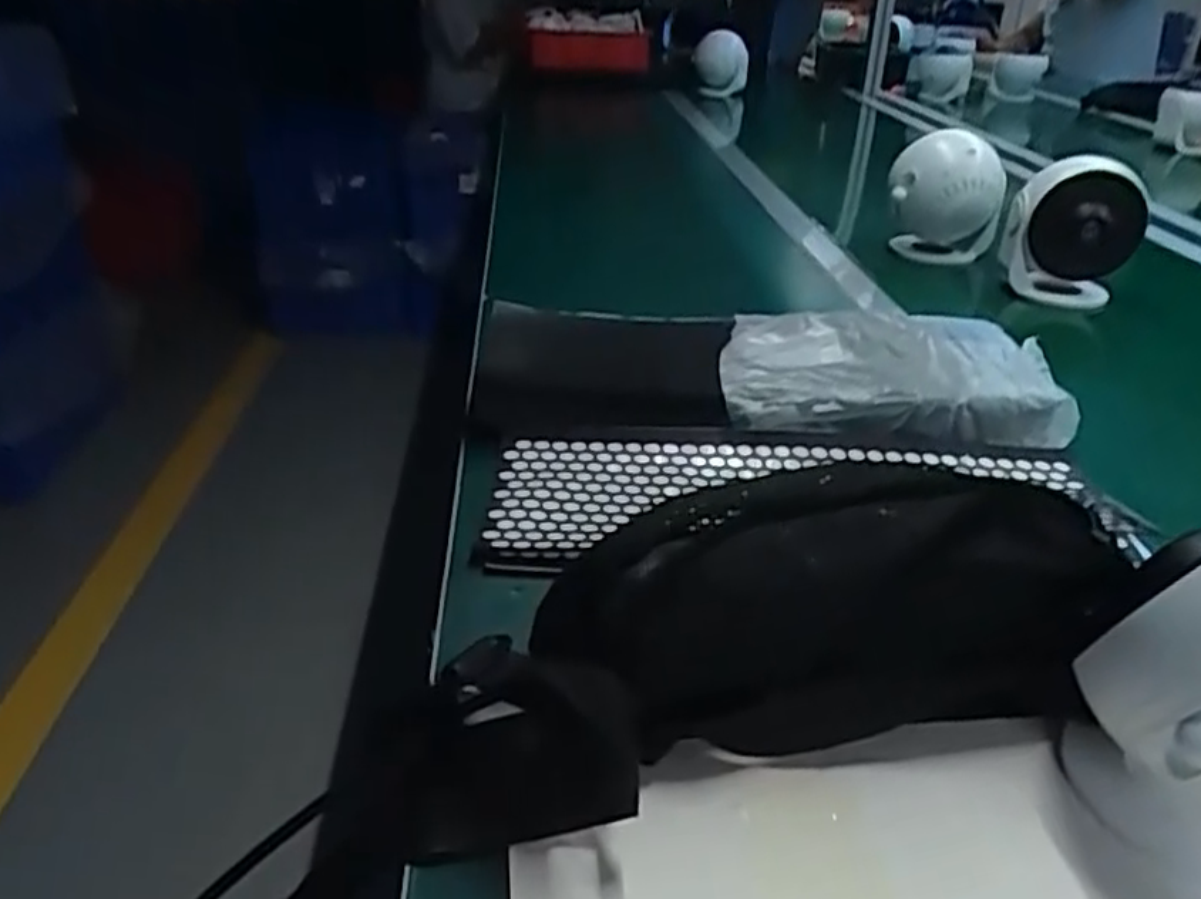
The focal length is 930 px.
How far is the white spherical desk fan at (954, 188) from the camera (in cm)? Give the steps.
Opposite edges: (946, 128), (946, 265)
Actual size ≈ 14.5 cm
Size in pixels = 265 − 128 = 137 px
Depth = focal length × actual size / size in pixels = 930 × 14.5 / 137 = 98.4 cm
